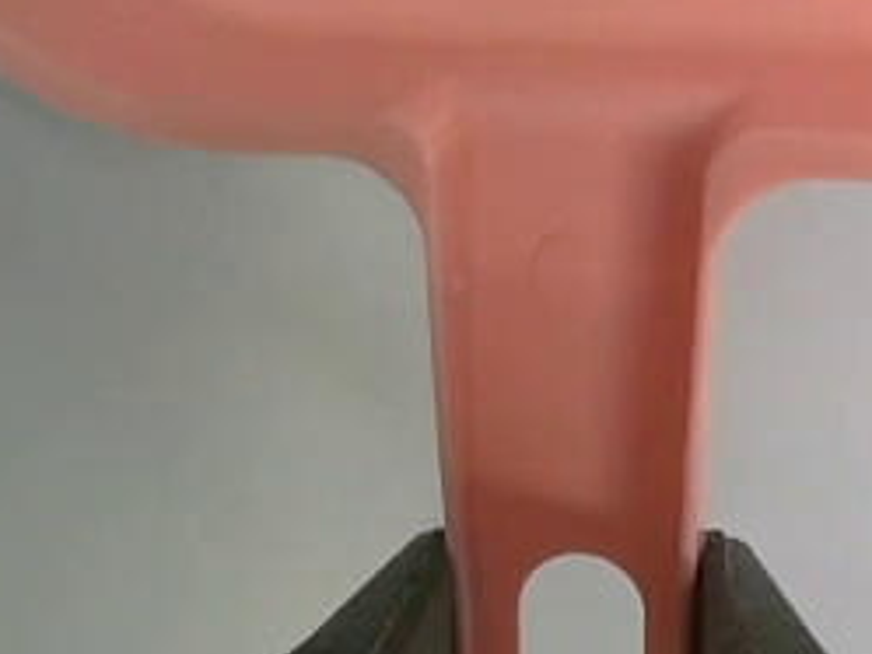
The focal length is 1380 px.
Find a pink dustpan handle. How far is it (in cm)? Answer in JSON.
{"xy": [565, 211], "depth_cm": 12.9}
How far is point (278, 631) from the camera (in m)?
0.32
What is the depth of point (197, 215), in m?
0.33
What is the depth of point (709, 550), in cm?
13.6
